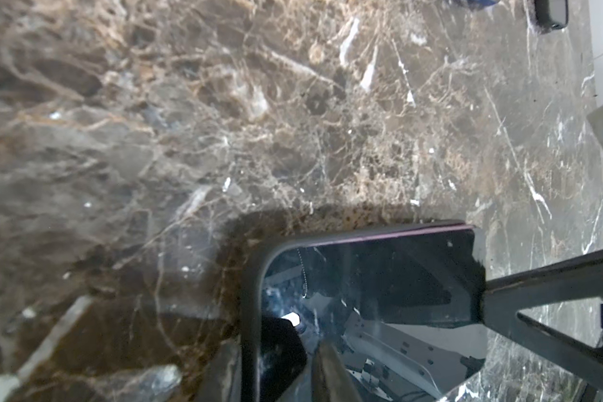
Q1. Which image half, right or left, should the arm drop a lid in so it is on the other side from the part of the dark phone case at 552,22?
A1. left

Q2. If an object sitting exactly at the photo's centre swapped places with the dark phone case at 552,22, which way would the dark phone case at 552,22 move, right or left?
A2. left

